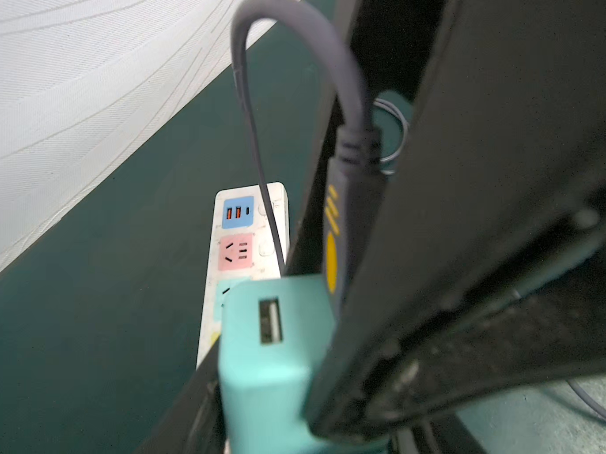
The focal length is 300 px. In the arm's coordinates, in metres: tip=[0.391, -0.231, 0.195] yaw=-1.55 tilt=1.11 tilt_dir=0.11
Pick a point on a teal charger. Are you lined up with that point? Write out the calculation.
Teal charger: pixel (260, 428)
Where the gripper would land if lowered vertically: (336, 391)
Offset right in the picture ≈ -0.003 m
Offset up in the picture ≈ -0.018 m
Picture right, in the arm's axes = (cos(yaw), sin(yaw)) = (cos(-1.55), sin(-1.55)) = (0.021, -1.000)
Picture up, in the arm's axes = (-sin(yaw), cos(yaw)) = (1.000, 0.021)
Move = offset right × picture right + offset up × picture up = -0.003 × (0.021, -1.000) + (-0.018) × (1.000, 0.021) = (-0.018, 0.003) m
Goal = tip + move = (0.391, -0.231) + (-0.018, 0.003) = (0.373, -0.228) m
Distance to move = √((-0.018)² + 0.003²) = 0.018 m
Lined up (within 0.02 m)? 0.018 < 0.02, so yes
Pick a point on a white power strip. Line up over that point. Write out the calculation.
White power strip: pixel (242, 255)
Where the gripper would land if lowered vertically: (336, 391)
Offset right in the picture ≈ -0.080 m
Offset up in the picture ≈ 0.104 m
Picture right, in the arm's axes = (cos(yaw), sin(yaw)) = (cos(-1.55), sin(-1.55)) = (0.021, -1.000)
Picture up, in the arm's axes = (-sin(yaw), cos(yaw)) = (1.000, 0.021)
Move = offset right × picture right + offset up × picture up = -0.080 × (0.021, -1.000) + 0.104 × (1.000, 0.021) = (0.102, 0.082) m
Goal = tip + move = (0.391, -0.231) + (0.102, 0.082) = (0.493, -0.149) m
Distance to move = √(0.102² + 0.082²) = 0.131 m
Lined up before moving (within 0.02 m)? 0.131 ≥ 0.02, so no
